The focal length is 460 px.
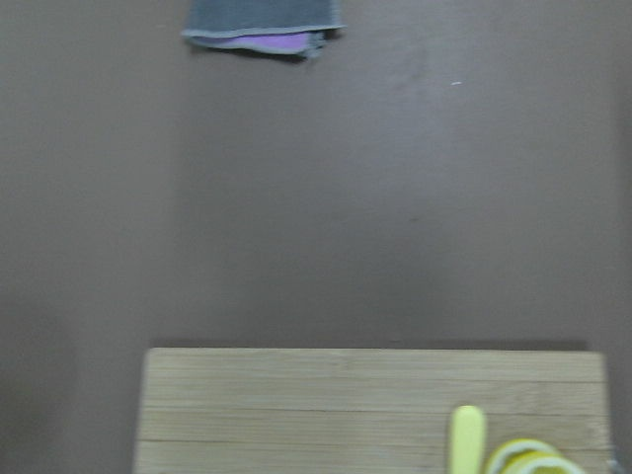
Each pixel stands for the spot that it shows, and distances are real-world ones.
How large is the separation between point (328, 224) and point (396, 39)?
0.578 feet

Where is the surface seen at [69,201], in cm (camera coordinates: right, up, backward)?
(-20.4, 2.8, -37.6)

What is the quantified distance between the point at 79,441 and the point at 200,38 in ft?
1.112

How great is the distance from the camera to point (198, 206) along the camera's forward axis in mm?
374

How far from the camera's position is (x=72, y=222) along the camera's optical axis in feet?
1.223

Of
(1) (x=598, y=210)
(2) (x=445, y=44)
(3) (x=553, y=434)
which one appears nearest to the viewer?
(3) (x=553, y=434)

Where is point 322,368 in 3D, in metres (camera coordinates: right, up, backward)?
(0.004, -0.099, -0.339)

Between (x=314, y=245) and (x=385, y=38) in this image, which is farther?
(x=385, y=38)

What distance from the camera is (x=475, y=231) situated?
367mm

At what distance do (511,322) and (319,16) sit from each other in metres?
0.305

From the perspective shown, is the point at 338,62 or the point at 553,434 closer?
the point at 553,434

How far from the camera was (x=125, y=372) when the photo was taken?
34.6cm

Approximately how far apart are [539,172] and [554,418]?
7.51 inches

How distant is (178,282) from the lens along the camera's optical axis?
1.191ft

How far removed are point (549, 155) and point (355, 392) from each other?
24.8cm

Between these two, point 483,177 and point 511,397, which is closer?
point 511,397

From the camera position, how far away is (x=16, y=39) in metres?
0.404

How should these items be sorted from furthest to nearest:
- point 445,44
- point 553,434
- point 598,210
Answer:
point 445,44 → point 598,210 → point 553,434

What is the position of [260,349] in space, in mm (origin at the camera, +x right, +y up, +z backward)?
(-43, -86, -345)

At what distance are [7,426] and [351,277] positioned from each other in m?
0.283

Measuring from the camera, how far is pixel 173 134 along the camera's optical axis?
1.265 ft

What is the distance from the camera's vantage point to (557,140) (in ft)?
1.249

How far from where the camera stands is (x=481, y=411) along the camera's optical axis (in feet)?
1.095
